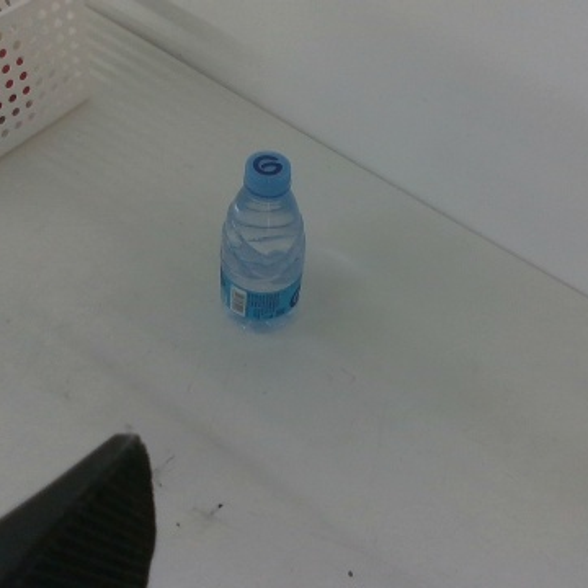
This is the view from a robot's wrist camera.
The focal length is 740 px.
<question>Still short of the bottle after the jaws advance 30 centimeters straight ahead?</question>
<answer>yes</answer>
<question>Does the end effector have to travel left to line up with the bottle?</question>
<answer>yes</answer>
